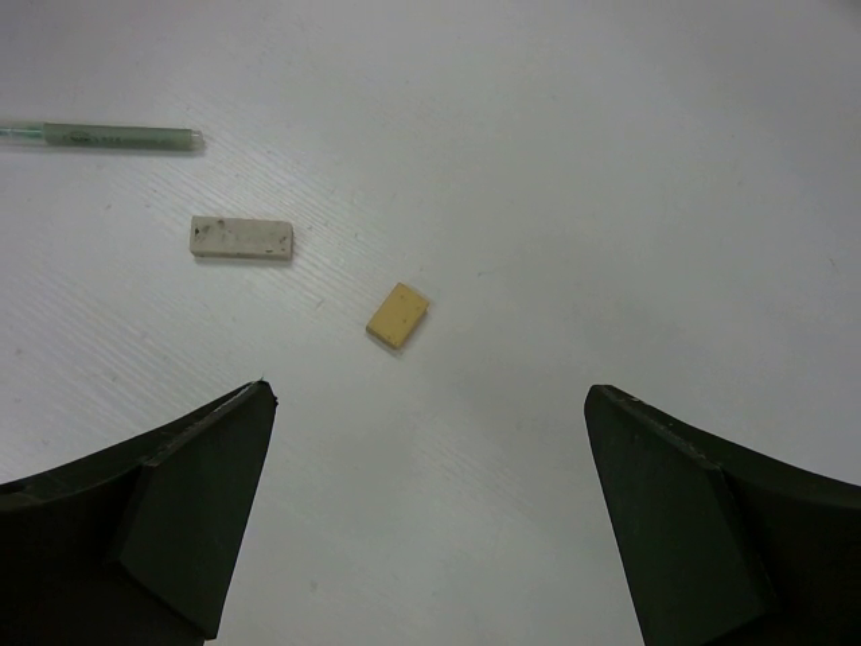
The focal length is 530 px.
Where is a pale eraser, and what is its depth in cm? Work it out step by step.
Position in the image: (217, 236)
Edge pixels: (191, 236), (292, 241)
Apparent size = sqrt((292 - 191)**2 + (241 - 236)**2) = 101 px
True size ~ 5.3 cm
Depth = focal length * true size / apparent size = 530 * 5.3 / 101 = 27.8 cm
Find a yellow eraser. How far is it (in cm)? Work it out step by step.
Position in the image: (401, 310)
Edge pixels: (381, 340), (415, 292)
Apparent size = sqrt((415 - 381)**2 + (340 - 292)**2) = 59 px
True size ~ 3.4 cm
Depth = focal length * true size / apparent size = 530 * 3.4 / 59 = 30.5 cm
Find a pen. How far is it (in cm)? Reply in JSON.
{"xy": [132, 137], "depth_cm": 29.9}
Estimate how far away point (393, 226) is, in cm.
31.8
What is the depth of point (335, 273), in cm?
30.5
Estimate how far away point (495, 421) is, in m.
0.304
